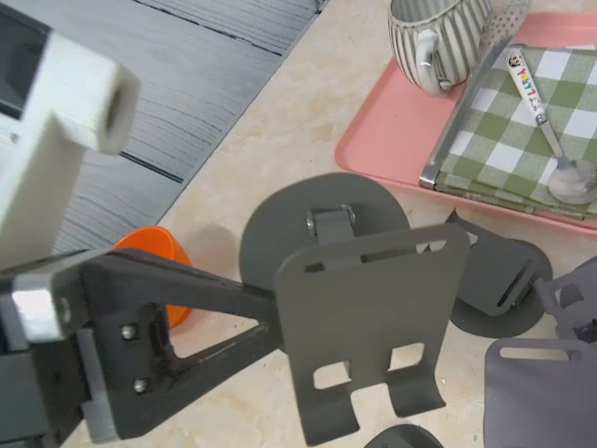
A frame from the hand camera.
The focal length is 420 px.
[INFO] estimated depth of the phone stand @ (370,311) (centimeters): 16.4
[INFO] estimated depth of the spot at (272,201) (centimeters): 19.4
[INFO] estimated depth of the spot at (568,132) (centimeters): 32.4
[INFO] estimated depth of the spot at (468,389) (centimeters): 26.8
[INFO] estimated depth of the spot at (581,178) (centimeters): 28.3
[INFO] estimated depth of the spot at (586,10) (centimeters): 40.2
